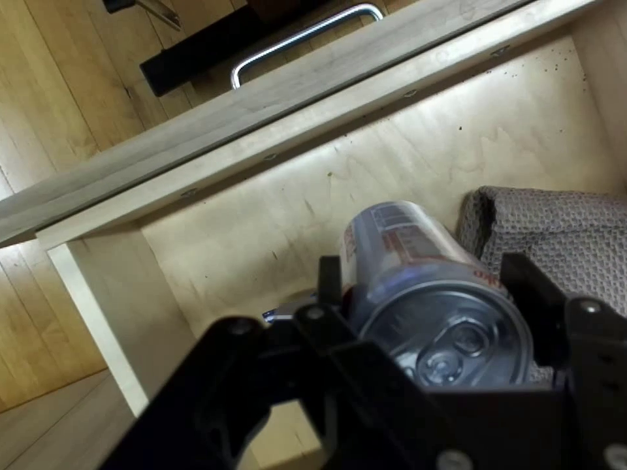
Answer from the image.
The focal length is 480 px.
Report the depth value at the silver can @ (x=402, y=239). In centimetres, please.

I'd estimate 16.8 centimetres.

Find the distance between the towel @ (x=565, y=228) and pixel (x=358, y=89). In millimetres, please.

About 163 millimetres.

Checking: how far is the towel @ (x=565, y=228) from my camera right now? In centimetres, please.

30.1 centimetres.

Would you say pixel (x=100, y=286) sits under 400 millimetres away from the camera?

yes

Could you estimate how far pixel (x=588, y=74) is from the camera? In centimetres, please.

The camera is 31.6 centimetres from pixel (x=588, y=74).

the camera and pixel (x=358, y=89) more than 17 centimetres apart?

yes

